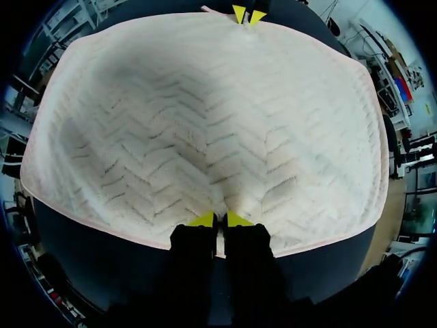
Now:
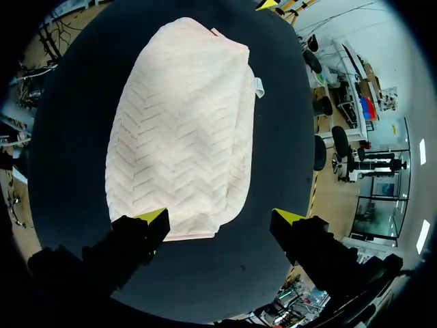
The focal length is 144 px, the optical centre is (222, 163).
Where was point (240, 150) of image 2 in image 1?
[279, 148]
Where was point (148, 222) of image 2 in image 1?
on the gripper
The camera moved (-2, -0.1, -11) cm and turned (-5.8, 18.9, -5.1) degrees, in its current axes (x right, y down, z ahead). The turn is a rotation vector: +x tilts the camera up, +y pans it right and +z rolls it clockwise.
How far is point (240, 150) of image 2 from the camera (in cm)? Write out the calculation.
In image 1: (279, 148)
Lens distortion: small
Without the rotation = (279, 148) rotated by (5.8, -18.9, 5.1) degrees = (231, 137)
Disparity in y = 137 - 150 = -13 px
Pixels from centre = 137 - 163 = -26 px
Depth = (focal length × move down - pixels from centre × move ahead) / disparity = (144 × (-0.1) - (-26) × (-11)) / (-13) = (-14.4 - 286) / (-13) = -300.4 / (-13) = 23.1 cm
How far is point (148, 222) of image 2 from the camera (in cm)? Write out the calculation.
In image 1: it moves with the camera, so can't triangulate
Depth ≈ 7.7 cm
